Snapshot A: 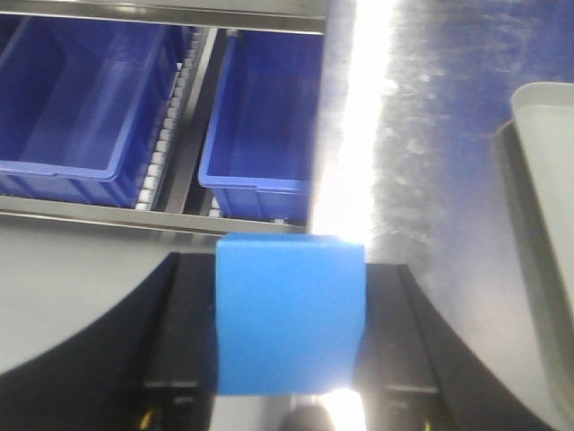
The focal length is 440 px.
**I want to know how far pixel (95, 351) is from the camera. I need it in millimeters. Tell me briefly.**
74 millimeters or so.

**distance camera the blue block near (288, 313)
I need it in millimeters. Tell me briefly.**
100 millimeters from the camera.

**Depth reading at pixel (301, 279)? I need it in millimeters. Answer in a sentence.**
I'd estimate 98 millimeters.

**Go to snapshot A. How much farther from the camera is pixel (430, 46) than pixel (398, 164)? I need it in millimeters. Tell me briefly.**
Estimated 65 millimeters.

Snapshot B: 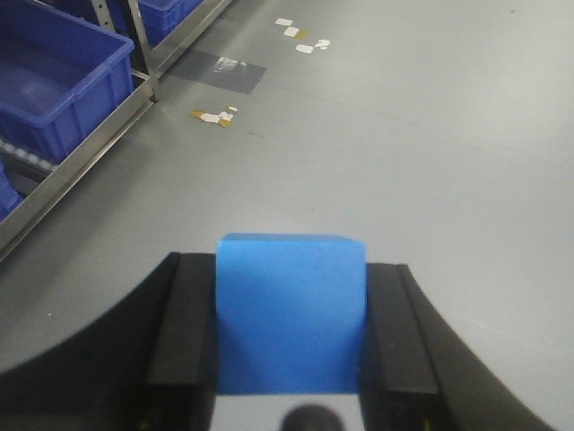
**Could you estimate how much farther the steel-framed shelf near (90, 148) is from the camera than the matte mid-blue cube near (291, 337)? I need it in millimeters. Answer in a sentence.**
It's 1090 millimeters farther away.

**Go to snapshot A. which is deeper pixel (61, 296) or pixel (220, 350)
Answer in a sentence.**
I think pixel (61, 296).

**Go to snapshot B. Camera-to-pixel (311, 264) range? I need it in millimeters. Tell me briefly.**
117 millimeters, roughly.

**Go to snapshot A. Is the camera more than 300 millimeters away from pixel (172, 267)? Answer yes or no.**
no

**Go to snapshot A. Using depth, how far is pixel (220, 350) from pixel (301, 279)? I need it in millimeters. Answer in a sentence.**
That's roughly 25 millimeters.

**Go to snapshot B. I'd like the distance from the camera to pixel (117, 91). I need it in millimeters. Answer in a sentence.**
Pixel (117, 91) sits about 1254 millimeters away.

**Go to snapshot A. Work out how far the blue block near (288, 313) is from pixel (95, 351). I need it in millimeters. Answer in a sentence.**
The distance is about 42 millimeters.

